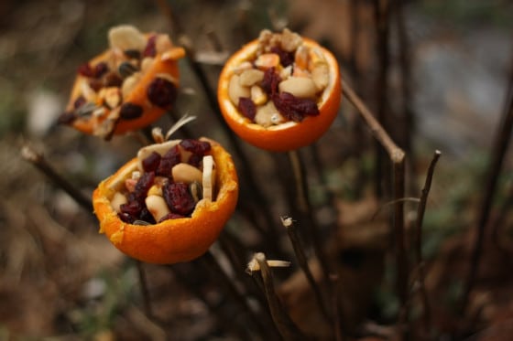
How much jaw opening does the dried cranberry at (294, 106) require?
11mm
How far back from the lens is the orange peel cup at (169, 230)?
1) 400mm
2) 206mm
1) 400mm
Give an estimate of the overall length of the nut at (208, 177).
19mm
how wide would u say the orange peel cup at (169, 230) is
1) 102mm
2) 60mm
2) 60mm
Give me the range from the camera to the dried cranberry at (294, 106).
1) 429mm
2) 198mm
3) 91mm
4) 929mm
1) 429mm
Please tell me how long the dried cranberry at (294, 106) is.
1) 22mm
2) 35mm
1) 22mm
